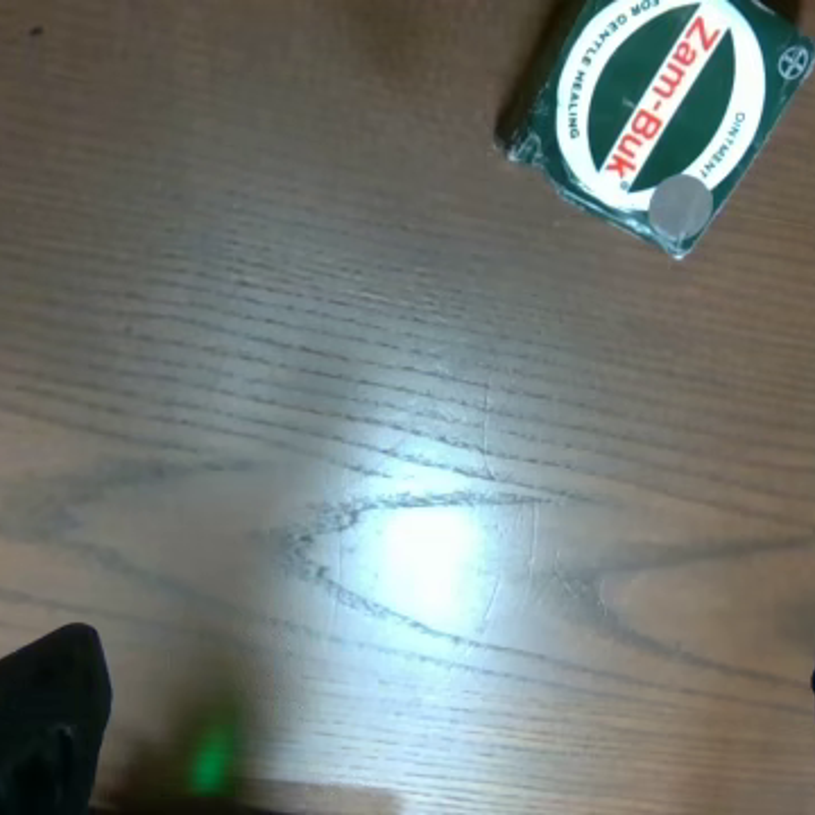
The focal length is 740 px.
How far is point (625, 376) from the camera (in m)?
0.251
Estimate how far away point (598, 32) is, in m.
0.183
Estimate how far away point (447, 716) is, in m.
0.319
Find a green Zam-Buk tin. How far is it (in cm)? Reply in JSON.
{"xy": [668, 80], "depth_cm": 18.7}
